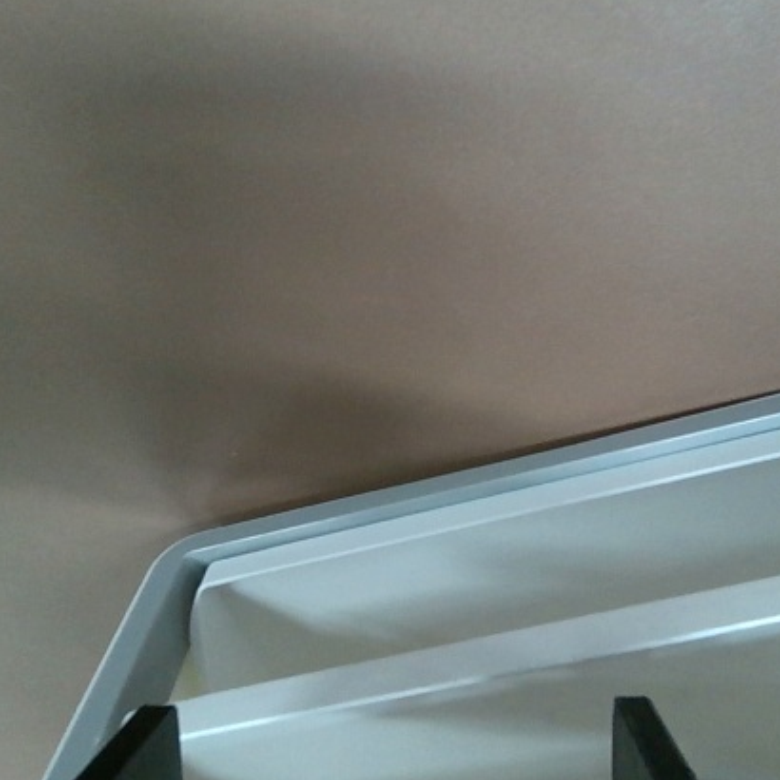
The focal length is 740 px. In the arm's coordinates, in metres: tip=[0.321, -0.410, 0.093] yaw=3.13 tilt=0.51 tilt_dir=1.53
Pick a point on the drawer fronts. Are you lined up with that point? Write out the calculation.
Drawer fronts: pixel (594, 545)
Where the gripper would land: (402, 697)
Error right in the picture ≈ 0.054 m
Error up in the picture ≈ -0.008 m (measured parallel to the ground, though from here the point appears above the landing spot)
Picture right, in the arm's axes = (cos(yaw), sin(yaw)) = (cos(3.13), sin(3.13)) = (-1.000, 0.012)
Picture up, in the arm's axes = (-sin(yaw), cos(yaw)) = (-0.012, -1.000)
Move = error right * picture right + error up * picture up = 0.054 * (-1.000, 0.012) + (-0.008) * (-0.012, -1.000) = (-0.054, 0.009) m
Target = tip + move = (0.321, -0.410) + (-0.054, 0.009) = (0.267, -0.401) m
Distance to move = sqrt((-0.054)^2 + 0.009^2) = 0.055 m
Lined up (within 0.02 m)? 0.055 >= 0.02, so no
